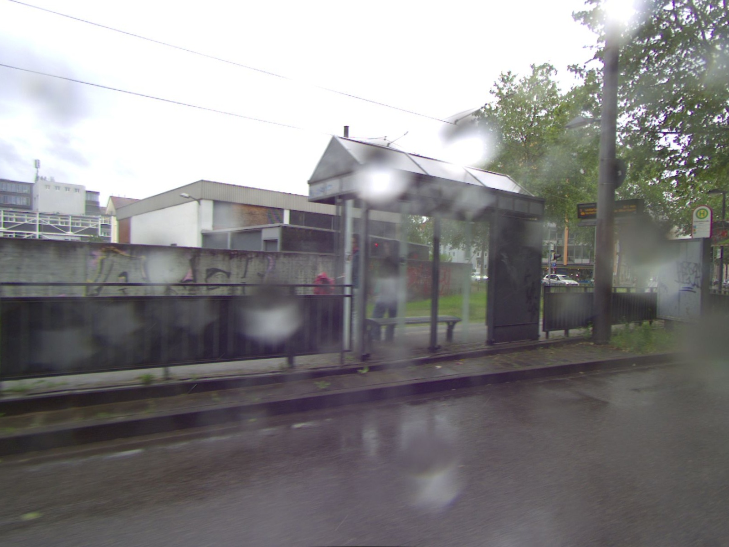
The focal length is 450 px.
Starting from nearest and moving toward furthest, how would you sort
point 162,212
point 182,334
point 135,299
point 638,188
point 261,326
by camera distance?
point 182,334, point 261,326, point 135,299, point 162,212, point 638,188

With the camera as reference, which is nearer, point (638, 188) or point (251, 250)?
point (251, 250)

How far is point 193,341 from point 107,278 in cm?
911

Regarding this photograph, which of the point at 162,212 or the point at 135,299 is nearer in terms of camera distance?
the point at 135,299

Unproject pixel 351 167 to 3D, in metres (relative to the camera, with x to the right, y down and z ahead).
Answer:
(-0.19, -1.41, 6.23)

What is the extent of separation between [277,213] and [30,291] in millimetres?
12582

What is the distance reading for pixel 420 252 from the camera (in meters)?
22.1

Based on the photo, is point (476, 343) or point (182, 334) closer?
point (182, 334)

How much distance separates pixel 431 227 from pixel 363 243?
1178 millimetres

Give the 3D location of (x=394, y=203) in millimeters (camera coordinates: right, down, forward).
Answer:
(492, -1102, 7300)

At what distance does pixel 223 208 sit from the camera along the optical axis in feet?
82.3

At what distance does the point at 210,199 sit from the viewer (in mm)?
20558

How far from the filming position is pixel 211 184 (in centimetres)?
2045

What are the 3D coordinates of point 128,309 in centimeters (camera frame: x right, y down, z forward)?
(-659, 97, 1251)

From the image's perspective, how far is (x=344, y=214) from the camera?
6.38 m

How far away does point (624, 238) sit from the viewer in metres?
61.9

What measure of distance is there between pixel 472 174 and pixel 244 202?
15.7m

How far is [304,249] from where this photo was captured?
16.2 metres

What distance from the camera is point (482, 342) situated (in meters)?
7.69

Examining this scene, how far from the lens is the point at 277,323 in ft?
18.2

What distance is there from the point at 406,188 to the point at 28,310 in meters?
10.4

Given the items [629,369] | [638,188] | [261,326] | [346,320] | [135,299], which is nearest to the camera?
[261,326]

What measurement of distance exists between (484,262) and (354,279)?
2431mm
